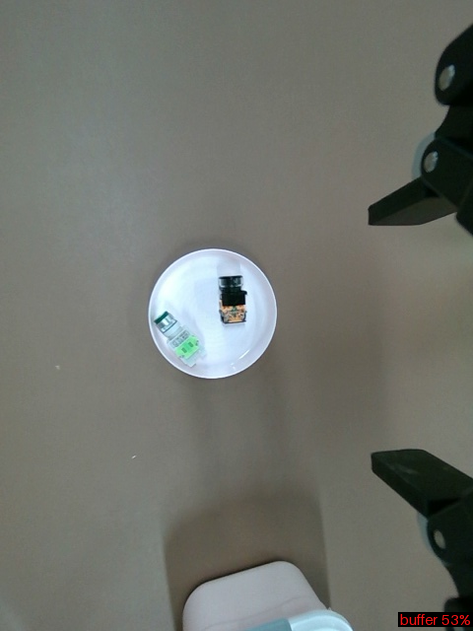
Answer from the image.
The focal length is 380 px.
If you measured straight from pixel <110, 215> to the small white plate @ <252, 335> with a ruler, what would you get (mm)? 262 mm
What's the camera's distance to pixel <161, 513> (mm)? 566 mm
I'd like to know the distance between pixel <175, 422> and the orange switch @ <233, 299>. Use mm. 200 mm
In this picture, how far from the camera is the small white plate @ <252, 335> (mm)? 572 mm
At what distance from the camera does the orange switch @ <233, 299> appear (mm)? 536 mm
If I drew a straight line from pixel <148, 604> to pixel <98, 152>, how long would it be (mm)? 662 mm
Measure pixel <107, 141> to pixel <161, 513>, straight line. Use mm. 535 mm
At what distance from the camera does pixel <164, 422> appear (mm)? 556 mm
